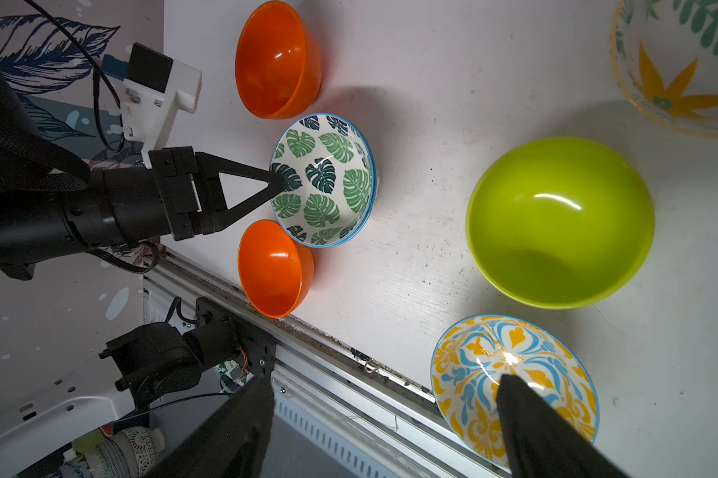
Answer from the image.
Q: What movement along the gripper's own three axes takes its tips to the yellow-floral bowl near (688, 48)?
A: 0.211 metres to the right / 0.114 metres up / 0.161 metres forward
Q: What movement along the gripper's own three axes takes its tips to the orange bowl near (278, 65)?
A: 0.132 metres to the left / 0.116 metres up / 0.318 metres forward
Q: What movement along the gripper's own three axes takes its tips to the lime green bowl near (560, 215)?
A: 0.143 metres to the right / 0.005 metres up / 0.143 metres forward
